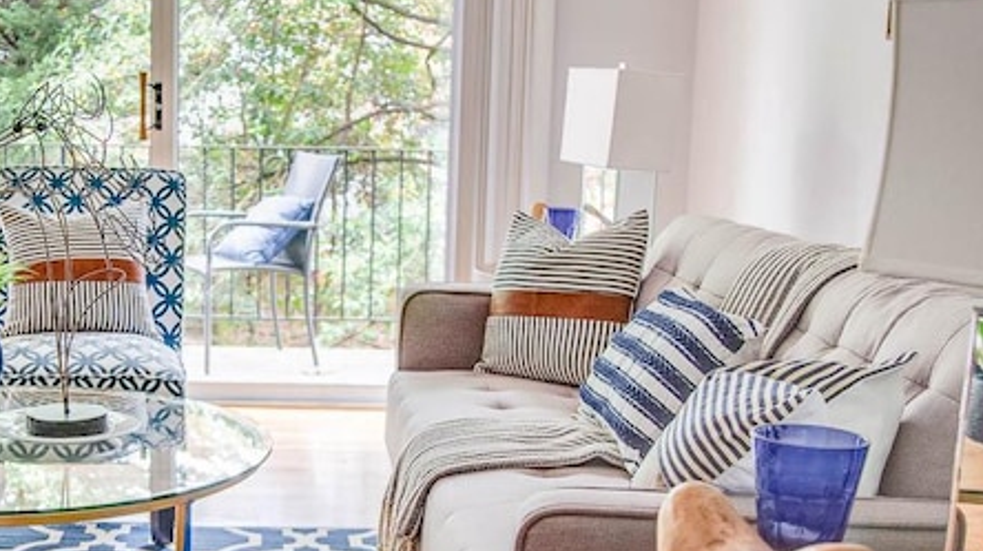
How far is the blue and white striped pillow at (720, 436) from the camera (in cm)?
209.8
